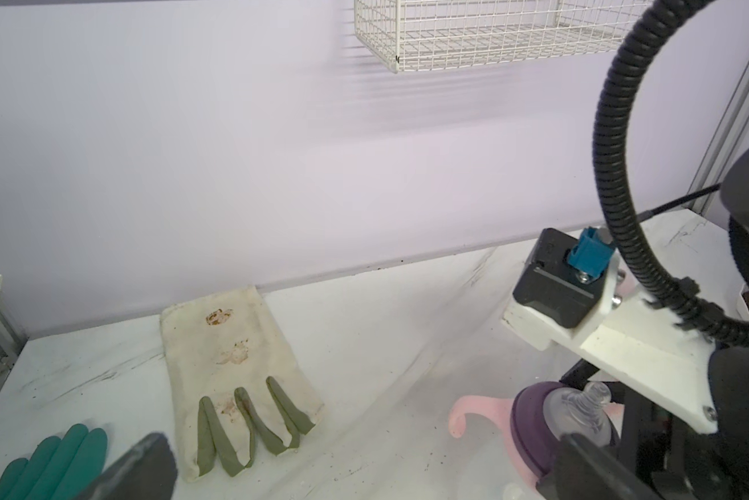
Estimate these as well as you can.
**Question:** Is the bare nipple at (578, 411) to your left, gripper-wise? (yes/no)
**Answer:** no

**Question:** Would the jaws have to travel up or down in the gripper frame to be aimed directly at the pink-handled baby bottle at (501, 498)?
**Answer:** Go down.

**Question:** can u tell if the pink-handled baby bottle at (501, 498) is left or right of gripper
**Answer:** It's right for the pink-handled baby bottle at (501, 498).

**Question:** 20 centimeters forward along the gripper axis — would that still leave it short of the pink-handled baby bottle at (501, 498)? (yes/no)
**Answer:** no

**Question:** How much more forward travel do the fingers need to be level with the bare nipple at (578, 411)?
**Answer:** Approximately 111 millimeters.

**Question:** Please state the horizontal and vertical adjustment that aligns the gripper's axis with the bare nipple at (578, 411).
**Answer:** Shift 134 millimeters to the right and 117 millimeters down.

